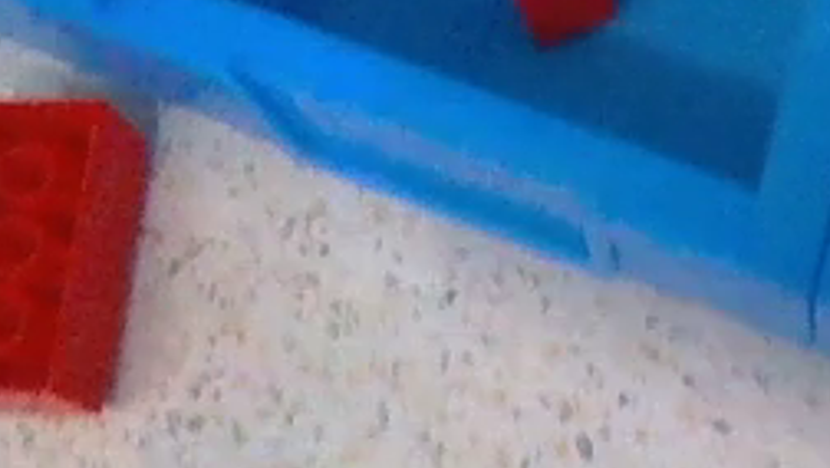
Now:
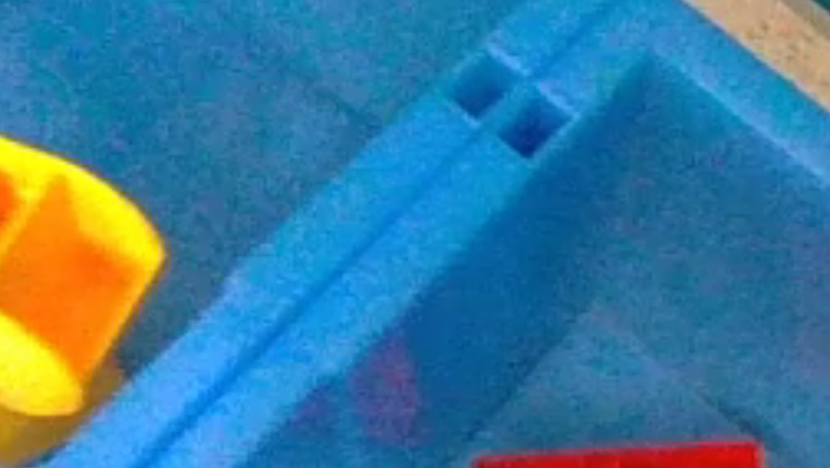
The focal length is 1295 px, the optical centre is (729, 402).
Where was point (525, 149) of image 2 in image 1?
out of view
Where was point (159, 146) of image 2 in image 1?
out of view
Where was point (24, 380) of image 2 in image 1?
out of view
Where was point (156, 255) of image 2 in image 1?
out of view
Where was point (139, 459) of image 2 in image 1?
out of view
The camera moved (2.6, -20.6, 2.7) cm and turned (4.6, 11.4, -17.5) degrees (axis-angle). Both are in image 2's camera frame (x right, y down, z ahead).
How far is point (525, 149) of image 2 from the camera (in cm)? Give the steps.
In image 1: out of view, so can't triangulate
Depth ~ 21.3 cm
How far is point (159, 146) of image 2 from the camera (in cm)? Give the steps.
In image 1: out of view, so can't triangulate
Depth ~ 30.8 cm
